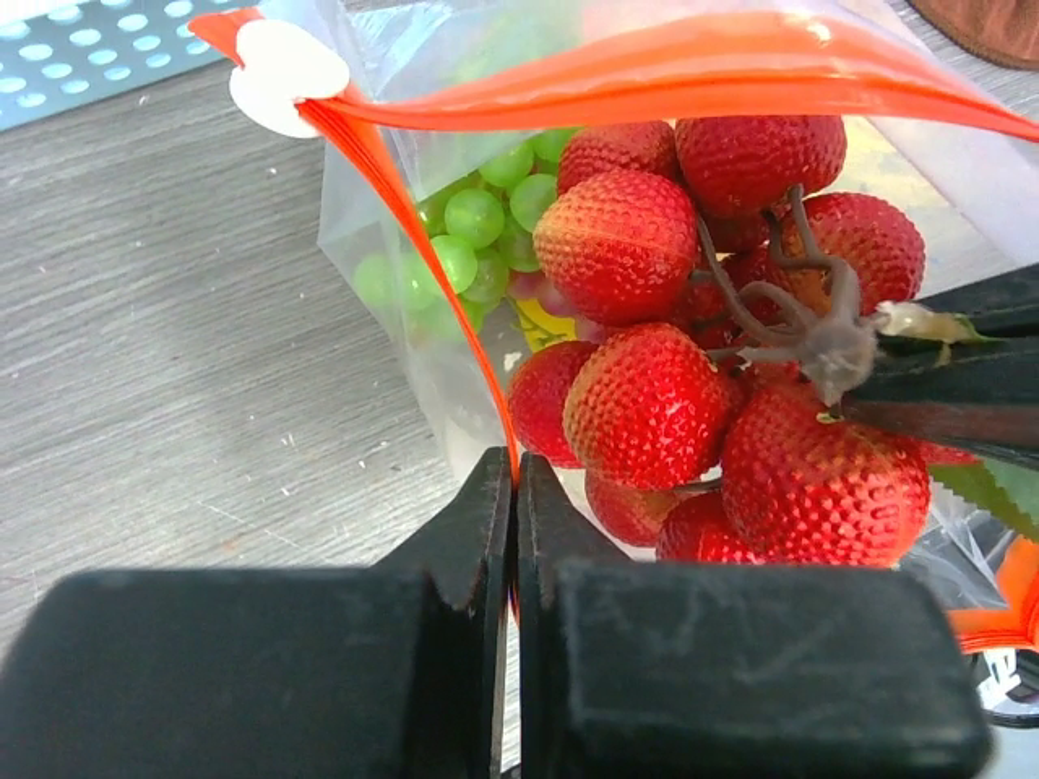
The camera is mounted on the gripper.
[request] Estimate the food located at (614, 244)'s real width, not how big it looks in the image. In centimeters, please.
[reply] The food located at (614, 244): about 3.7cm.
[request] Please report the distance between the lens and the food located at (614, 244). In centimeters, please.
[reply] Maybe 13.5cm.
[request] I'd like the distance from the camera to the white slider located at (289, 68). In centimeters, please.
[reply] Roughly 9.1cm.
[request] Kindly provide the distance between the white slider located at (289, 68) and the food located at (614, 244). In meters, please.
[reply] 0.071m
